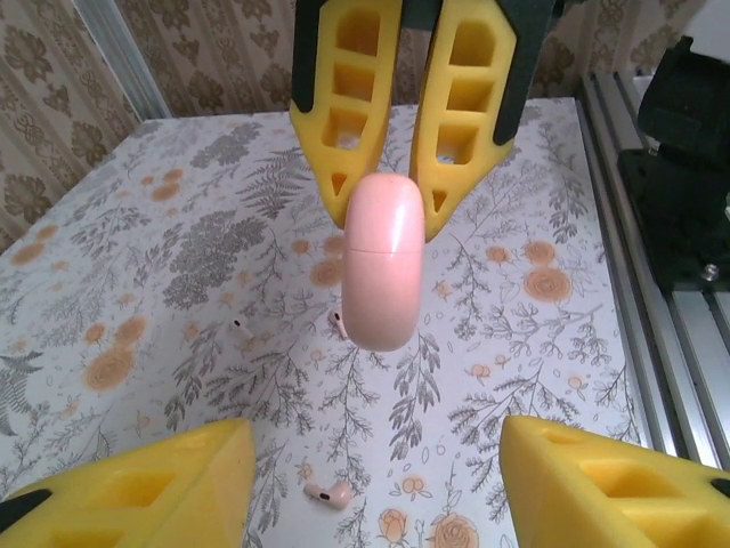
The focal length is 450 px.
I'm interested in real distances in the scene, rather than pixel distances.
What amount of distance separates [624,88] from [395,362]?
1.689ft

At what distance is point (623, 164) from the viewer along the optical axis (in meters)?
0.473

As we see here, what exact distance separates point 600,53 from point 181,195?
0.607 metres

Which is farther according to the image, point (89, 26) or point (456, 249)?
point (89, 26)

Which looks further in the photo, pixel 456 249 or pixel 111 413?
pixel 456 249

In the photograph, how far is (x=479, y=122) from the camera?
11.5 cm

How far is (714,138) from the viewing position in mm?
319

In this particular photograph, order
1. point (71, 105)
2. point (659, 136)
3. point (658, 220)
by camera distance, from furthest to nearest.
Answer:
point (71, 105) → point (658, 220) → point (659, 136)

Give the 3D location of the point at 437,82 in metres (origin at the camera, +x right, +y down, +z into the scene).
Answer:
(0.017, -0.049, 0.112)

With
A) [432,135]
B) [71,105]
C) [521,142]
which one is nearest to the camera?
[432,135]

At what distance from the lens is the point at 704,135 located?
325 mm

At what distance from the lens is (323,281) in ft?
1.429

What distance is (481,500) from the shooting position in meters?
0.279

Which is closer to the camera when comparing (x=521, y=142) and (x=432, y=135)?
(x=432, y=135)

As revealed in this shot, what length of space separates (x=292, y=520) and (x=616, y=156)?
0.488 m

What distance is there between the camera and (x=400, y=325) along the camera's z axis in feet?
0.361

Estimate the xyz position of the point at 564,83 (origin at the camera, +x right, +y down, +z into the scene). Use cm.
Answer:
(28.9, -28.2, 65.2)

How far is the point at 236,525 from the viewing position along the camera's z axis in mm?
83

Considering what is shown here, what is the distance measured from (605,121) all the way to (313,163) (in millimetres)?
552

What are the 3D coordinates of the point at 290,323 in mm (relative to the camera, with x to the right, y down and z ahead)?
(-72, 45, 406)

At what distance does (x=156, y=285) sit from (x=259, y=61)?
0.438m

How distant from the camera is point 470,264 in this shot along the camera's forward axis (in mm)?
420

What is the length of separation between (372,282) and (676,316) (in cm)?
34.8
